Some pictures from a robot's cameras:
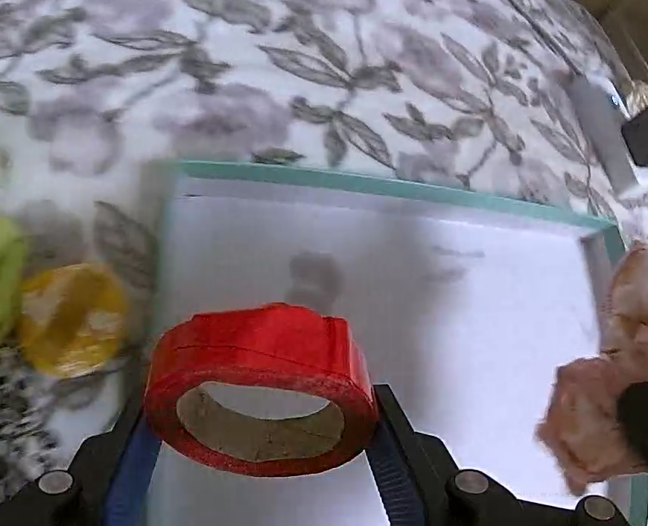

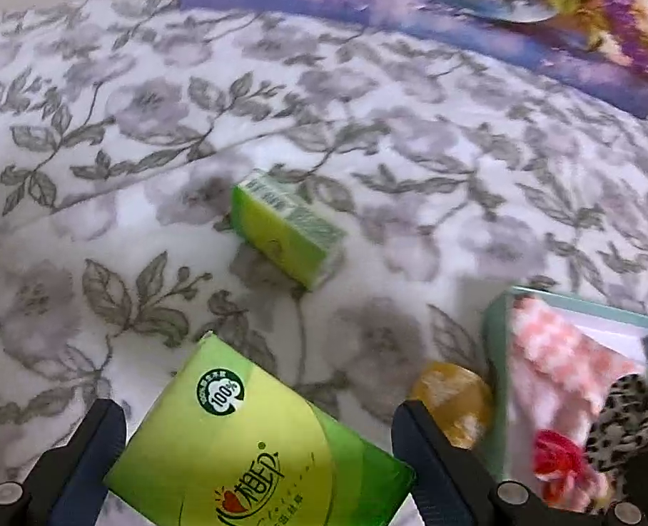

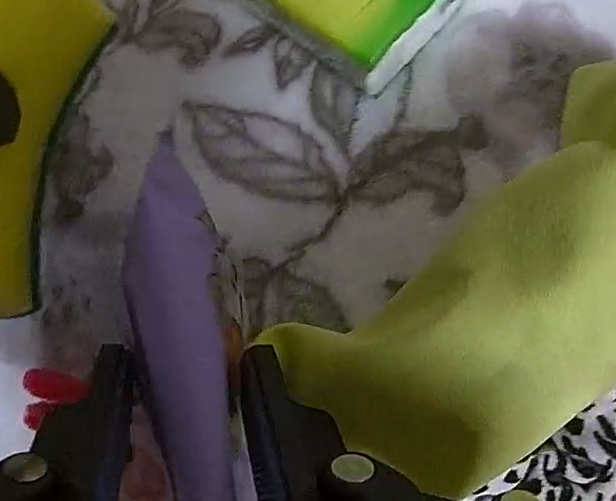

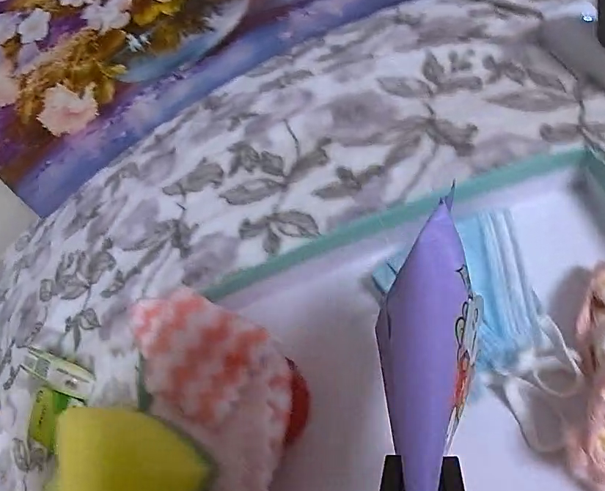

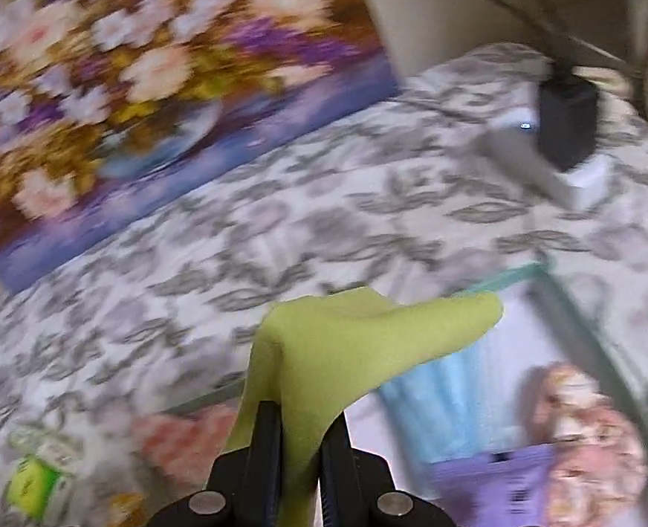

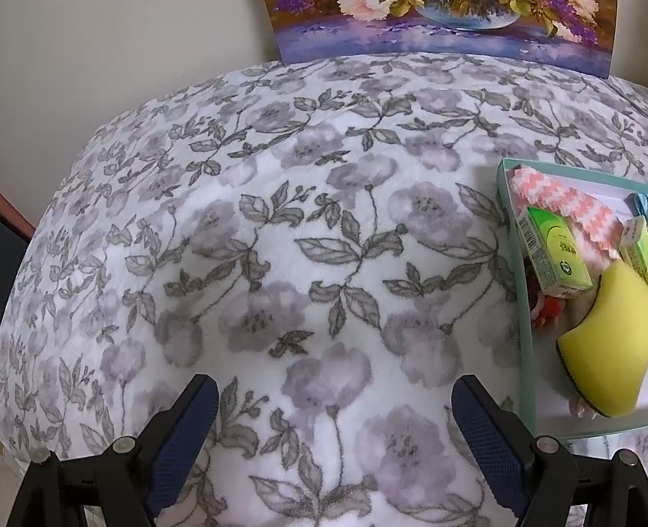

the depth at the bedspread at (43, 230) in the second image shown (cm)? approximately 24 centimeters
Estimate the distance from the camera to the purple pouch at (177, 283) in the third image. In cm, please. approximately 10 centimeters
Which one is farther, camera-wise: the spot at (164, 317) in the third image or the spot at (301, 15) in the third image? the spot at (301, 15) in the third image
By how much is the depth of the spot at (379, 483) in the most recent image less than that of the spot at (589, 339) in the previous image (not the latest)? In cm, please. 6 centimeters
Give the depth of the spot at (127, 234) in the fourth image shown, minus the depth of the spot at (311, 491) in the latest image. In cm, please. 24 centimeters
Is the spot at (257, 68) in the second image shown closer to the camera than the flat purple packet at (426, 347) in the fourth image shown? no
